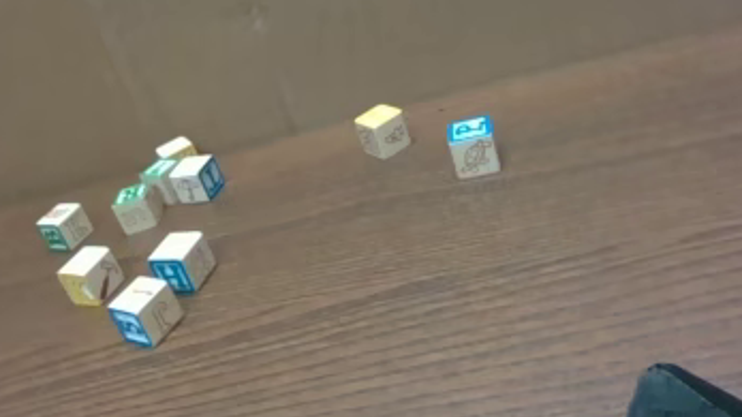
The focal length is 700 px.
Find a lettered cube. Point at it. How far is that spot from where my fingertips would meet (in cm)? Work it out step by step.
Where the fingertips would meet: pixel (298, 397), depth ≈ 9.5 cm
Lettered cube: pixel (146, 309), depth ≈ 43.1 cm
Forward = object depth - fingertip depth = 43.1 - 9.5 = 33.6 cm
Right of the fingertips ≈ -9.5 cm
Down from the fingertips ≈ 6.9 cm
Total distance = sqrt(forward^2 + right^2 + down^2) = sqrt(33.6^2 + (-9.5)^2 + 6.9^2) = 35.6 cm
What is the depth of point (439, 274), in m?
0.405
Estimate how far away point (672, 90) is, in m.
0.493
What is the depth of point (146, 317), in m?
0.431
